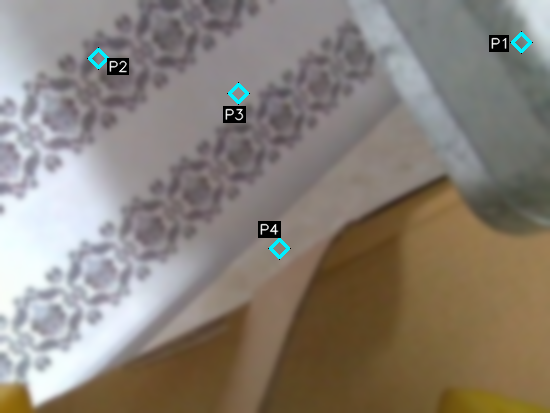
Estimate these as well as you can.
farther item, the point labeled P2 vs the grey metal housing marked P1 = The point labeled P2
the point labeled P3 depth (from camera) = 517 millimetres
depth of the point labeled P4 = 496 millimetres
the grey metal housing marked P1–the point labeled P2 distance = 438 millimetres
